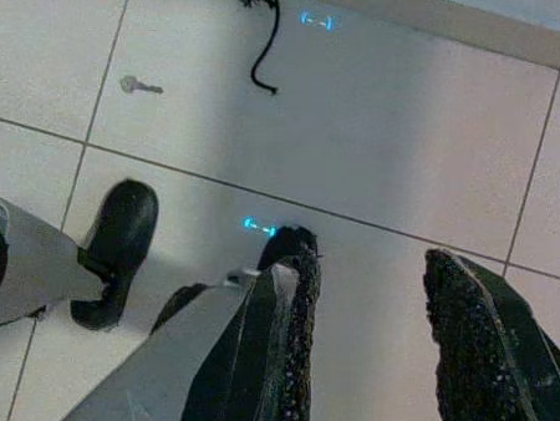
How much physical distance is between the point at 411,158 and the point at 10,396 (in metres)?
0.611

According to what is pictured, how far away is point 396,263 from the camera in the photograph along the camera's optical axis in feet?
2.109

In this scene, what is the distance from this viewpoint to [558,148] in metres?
0.628

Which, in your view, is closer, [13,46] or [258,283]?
[258,283]

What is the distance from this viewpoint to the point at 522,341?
74 mm

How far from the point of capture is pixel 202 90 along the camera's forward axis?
66.9 centimetres

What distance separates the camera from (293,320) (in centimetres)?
8.6

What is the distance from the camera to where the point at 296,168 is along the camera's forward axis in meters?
0.656

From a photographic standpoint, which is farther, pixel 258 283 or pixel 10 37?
pixel 10 37

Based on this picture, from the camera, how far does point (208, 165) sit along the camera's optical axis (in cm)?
66.5

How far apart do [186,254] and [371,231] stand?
9.58 inches

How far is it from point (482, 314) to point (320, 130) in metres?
0.588

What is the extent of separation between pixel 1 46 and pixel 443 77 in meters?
0.581

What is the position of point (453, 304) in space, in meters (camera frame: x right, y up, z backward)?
(0.033, -0.018, -0.093)

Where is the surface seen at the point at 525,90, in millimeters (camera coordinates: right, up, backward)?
(325, 159, -634)

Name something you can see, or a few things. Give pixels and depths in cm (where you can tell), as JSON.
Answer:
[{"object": "black cord", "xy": [276, 23]}, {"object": "small key", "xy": [140, 85], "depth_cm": 67.6}]

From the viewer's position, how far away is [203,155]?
26.23 inches
